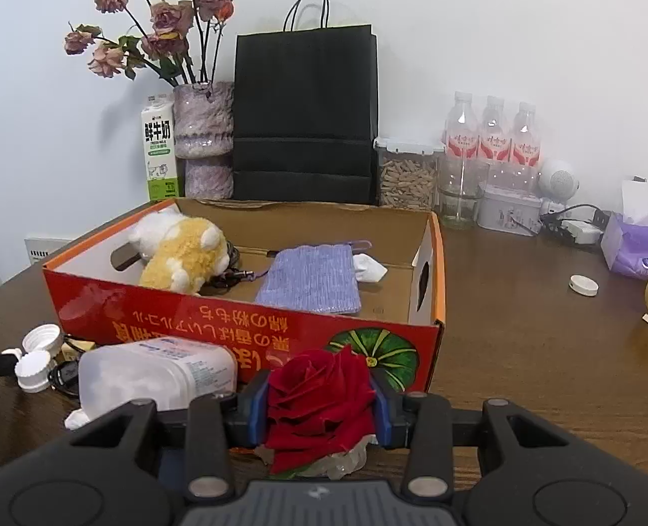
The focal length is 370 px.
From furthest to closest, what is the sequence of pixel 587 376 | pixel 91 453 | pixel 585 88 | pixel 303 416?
pixel 585 88, pixel 587 376, pixel 303 416, pixel 91 453

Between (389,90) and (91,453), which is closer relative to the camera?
(91,453)

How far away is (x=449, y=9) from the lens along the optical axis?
1.827 feet

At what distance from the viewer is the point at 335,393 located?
0.11 meters

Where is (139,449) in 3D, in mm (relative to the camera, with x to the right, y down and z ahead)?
(-38, 38, 63)

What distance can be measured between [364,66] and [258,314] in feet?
1.60

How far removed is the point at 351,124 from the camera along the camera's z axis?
586mm

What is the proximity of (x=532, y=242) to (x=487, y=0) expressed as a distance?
468mm

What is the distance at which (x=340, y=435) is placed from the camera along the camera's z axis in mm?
106

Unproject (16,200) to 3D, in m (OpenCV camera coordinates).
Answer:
(-1.128, -0.258, 1.014)

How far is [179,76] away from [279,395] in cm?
73.1

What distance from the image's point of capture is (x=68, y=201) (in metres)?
0.95

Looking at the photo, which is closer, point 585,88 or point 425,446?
point 425,446

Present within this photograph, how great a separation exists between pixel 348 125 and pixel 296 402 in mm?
552

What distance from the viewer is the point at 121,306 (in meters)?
0.25

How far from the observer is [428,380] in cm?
21.2

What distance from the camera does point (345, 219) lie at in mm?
419
